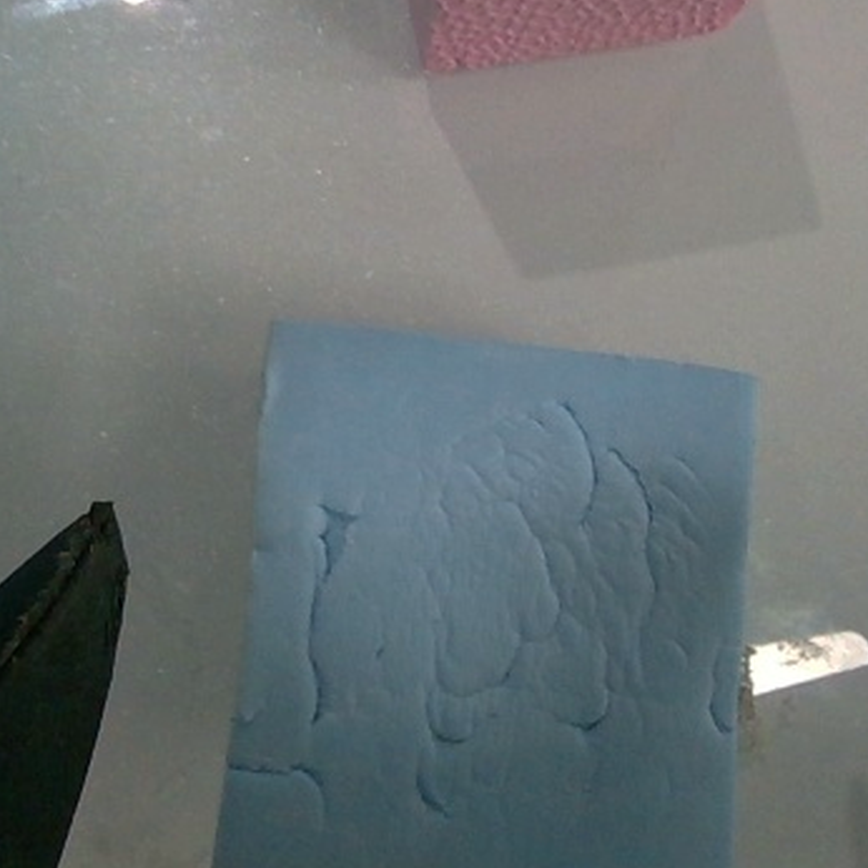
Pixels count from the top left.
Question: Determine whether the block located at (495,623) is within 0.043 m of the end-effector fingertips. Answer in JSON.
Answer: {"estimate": true}

